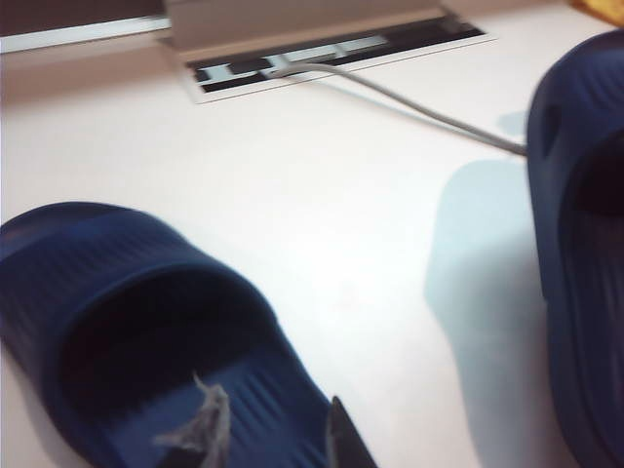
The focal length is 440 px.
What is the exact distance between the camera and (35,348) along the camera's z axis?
0.18 meters

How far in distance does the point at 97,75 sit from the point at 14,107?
8.1 centimetres

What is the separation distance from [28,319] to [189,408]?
0.08 m

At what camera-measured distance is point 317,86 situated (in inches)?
17.83

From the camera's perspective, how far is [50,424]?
22.5 centimetres

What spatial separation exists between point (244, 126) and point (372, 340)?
0.760 feet

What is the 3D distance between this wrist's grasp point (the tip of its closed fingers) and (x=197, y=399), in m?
0.14

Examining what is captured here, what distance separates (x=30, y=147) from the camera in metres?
0.36

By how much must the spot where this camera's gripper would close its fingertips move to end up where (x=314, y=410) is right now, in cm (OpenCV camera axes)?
(0.6, 4.7, 11.8)

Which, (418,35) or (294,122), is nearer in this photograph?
(294,122)

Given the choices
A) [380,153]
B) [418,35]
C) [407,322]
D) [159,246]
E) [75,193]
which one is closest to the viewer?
[159,246]

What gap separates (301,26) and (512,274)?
38.1 centimetres

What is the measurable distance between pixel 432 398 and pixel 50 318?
0.19 metres

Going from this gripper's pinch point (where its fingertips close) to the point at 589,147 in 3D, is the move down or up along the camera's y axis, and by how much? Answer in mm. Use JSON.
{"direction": "up", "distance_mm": 77}

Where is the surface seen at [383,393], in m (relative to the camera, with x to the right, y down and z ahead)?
(0.035, 0.088, 0.248)

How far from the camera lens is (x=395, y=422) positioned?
0.24m

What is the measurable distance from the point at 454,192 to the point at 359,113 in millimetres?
126

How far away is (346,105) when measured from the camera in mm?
434

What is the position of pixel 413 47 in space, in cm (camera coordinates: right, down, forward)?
(11.0, -22.2, 52.4)

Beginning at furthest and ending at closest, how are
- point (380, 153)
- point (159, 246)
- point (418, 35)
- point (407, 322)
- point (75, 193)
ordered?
point (418, 35) > point (380, 153) > point (75, 193) > point (407, 322) > point (159, 246)

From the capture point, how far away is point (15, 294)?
0.674 ft

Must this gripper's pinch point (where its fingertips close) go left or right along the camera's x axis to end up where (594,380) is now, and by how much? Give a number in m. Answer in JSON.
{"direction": "right", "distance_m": 0.125}

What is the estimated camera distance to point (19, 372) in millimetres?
241

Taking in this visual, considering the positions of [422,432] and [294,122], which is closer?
[422,432]

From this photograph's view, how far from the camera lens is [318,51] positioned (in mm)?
502

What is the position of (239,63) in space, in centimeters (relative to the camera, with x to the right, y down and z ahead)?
(-8.6, -18.2, 47.0)

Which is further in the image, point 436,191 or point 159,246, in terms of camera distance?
point 436,191
